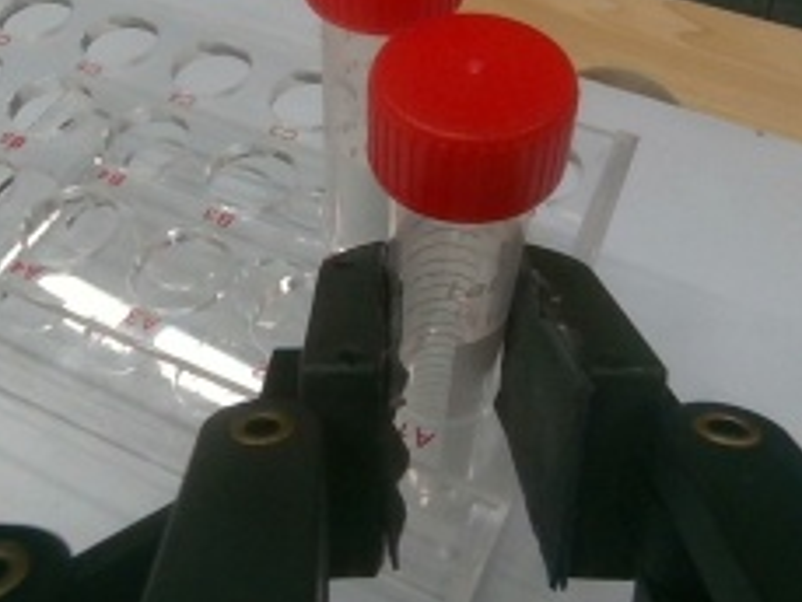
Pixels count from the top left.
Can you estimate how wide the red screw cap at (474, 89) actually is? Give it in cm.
From the image, the width of the red screw cap at (474, 89) is estimated at 1.6 centimetres.
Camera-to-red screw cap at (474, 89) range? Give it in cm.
The depth of the red screw cap at (474, 89) is 6.2 centimetres.
